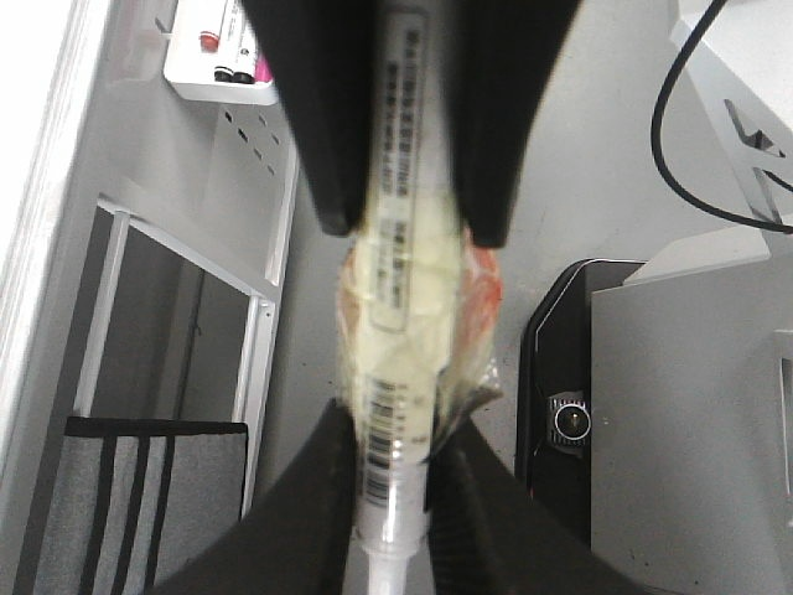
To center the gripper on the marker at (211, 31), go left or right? left
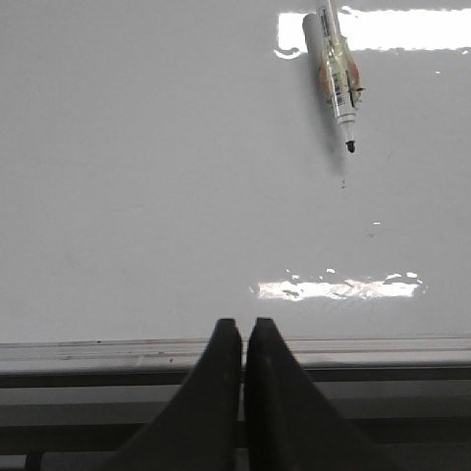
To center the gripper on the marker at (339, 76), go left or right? right
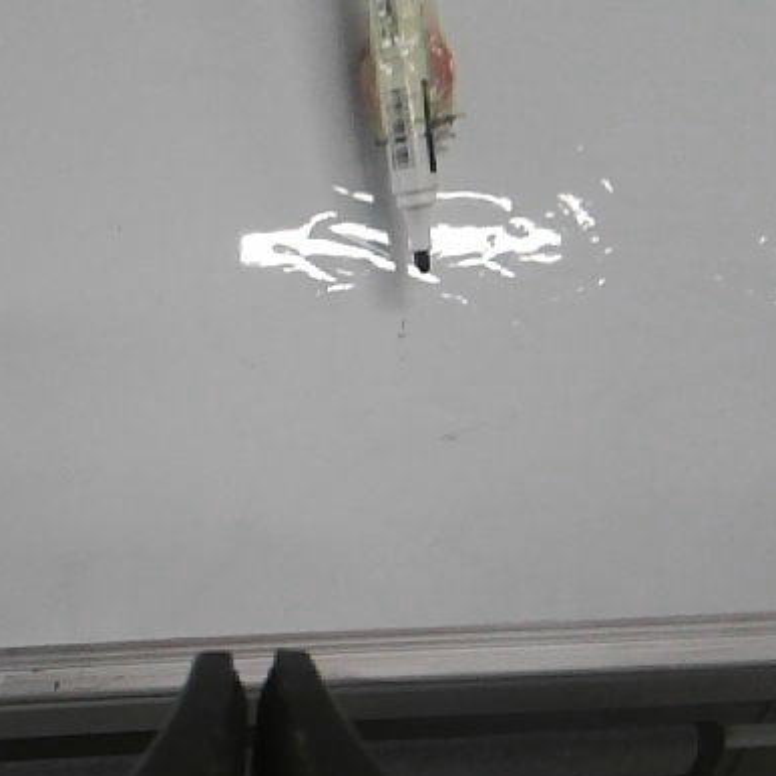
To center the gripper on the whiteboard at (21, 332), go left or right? left
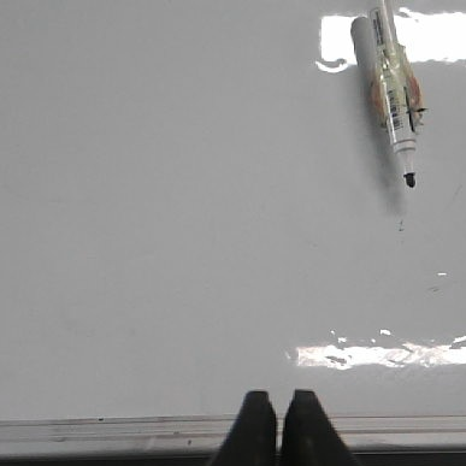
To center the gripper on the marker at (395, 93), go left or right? right
